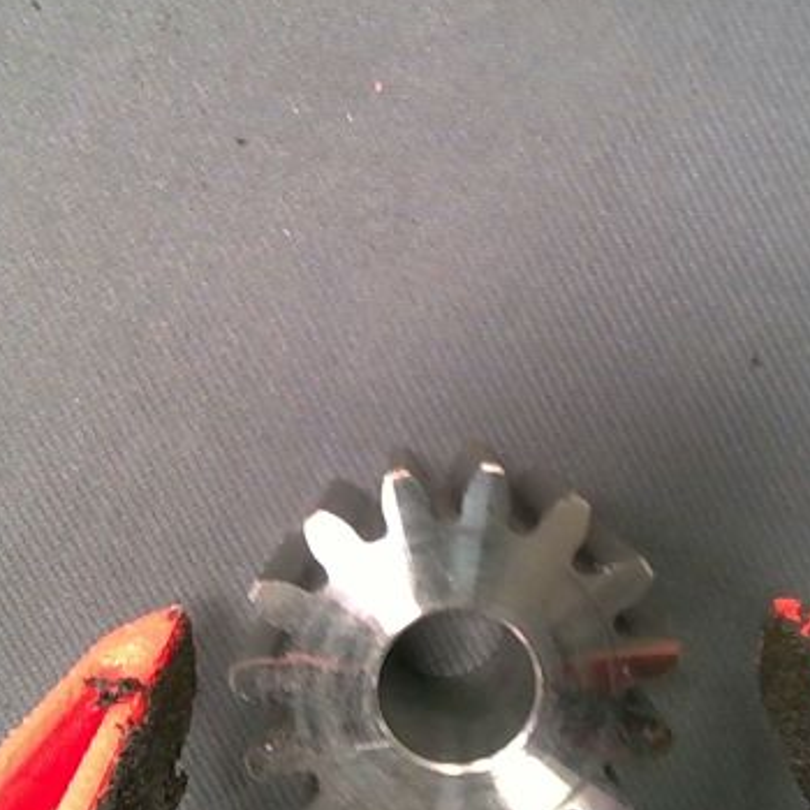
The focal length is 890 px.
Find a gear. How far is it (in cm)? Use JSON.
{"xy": [447, 674], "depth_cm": 10.0}
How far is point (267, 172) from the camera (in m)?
0.10
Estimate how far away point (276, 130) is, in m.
0.10
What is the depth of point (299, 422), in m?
0.11
